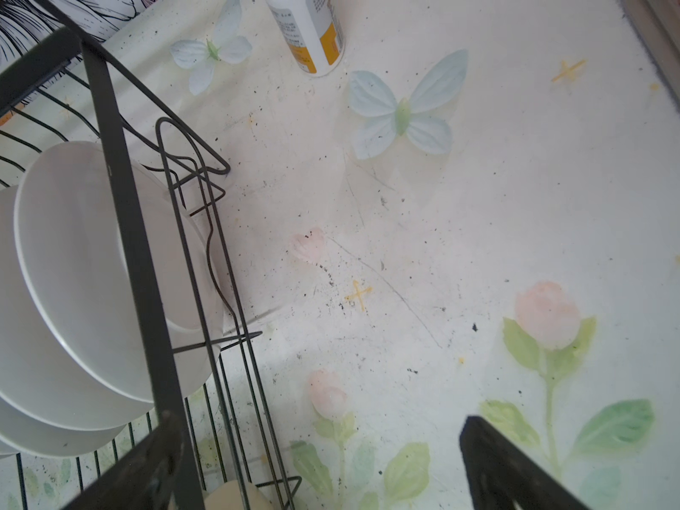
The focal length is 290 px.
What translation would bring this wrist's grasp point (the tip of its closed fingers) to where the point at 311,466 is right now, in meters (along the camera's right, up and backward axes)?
(-0.019, -0.124, -0.157)

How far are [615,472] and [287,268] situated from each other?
0.921ft

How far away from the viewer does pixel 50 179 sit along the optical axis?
0.481 feet

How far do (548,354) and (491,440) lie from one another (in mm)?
180

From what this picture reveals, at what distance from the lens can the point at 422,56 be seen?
269 millimetres

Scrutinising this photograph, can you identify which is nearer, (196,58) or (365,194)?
(365,194)

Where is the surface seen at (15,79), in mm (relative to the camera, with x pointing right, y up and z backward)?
(-210, 107, -177)

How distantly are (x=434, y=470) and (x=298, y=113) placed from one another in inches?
12.77

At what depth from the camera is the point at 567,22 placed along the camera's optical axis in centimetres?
24.4

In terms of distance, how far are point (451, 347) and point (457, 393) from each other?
3.4 centimetres

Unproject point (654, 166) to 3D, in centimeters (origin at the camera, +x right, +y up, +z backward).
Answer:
(21.8, 5.7, -21.7)

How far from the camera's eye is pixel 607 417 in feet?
0.669

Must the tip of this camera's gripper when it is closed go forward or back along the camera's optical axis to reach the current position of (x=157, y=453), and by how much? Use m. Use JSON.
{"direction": "back", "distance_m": 0.019}

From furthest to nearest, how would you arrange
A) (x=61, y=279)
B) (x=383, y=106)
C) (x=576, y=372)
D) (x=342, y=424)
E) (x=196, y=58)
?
1. (x=196, y=58)
2. (x=383, y=106)
3. (x=342, y=424)
4. (x=576, y=372)
5. (x=61, y=279)

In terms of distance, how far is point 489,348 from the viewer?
227 millimetres

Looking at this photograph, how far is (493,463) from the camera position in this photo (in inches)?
2.97

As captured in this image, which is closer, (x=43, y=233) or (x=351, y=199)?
(x=43, y=233)

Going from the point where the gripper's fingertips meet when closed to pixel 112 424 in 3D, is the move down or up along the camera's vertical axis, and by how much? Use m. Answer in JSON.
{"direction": "down", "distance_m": 0.048}

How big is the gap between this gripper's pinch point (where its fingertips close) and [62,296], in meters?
0.143

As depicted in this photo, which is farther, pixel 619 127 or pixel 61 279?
pixel 619 127

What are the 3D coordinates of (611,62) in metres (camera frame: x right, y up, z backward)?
(0.200, 0.133, -0.233)

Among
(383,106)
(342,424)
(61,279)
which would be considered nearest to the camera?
(61,279)

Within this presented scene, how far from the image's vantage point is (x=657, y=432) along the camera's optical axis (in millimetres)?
197

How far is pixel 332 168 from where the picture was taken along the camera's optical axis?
0.908 ft

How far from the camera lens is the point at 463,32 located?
0.263 meters

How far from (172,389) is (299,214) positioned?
183 mm

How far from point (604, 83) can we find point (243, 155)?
309 mm
